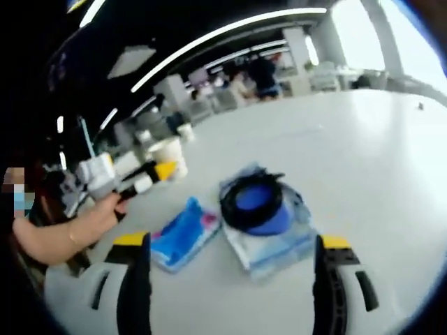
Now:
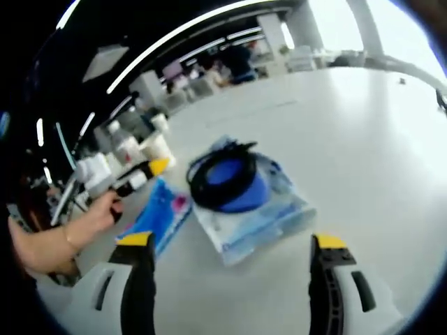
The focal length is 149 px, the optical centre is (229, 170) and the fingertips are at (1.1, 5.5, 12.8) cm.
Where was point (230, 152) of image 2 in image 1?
[259, 180]
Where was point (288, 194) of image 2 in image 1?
[306, 224]
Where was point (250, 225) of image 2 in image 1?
[273, 248]
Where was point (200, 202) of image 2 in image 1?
[230, 223]
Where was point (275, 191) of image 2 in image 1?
[296, 220]
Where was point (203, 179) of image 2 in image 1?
[233, 201]
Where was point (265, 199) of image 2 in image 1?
[287, 226]
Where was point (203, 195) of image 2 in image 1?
[232, 216]
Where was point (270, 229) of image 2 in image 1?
[290, 253]
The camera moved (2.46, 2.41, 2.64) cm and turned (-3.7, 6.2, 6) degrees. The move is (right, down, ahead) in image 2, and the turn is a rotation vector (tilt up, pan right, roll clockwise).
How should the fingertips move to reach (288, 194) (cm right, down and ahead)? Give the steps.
In image 1: (306, 224)
Lens distortion: too large to triangulate
Estimated depth ≈ 15.8 cm
Right of the camera ≈ 6.6 cm
Down from the camera ≈ 2.7 cm
From the fingertips = (right, down, depth) − fingertips = (6.6, 2.7, 15.8) − (1.1, 5.5, 12.8) = (5.5, -2.8, 3.0) cm
Between the fingers? no
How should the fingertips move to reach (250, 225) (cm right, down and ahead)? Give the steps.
In image 1: (273, 248)
Lens distortion: too large to triangulate
Estimated depth ≈ 14.9 cm
Right of the camera ≈ 2.2 cm
Down from the camera ≈ 5.8 cm
From the fingertips = (right, down, depth) − fingertips = (2.2, 5.8, 14.9) − (1.1, 5.5, 12.8) = (1.1, 0.3, 2.1) cm
Between the fingers? no
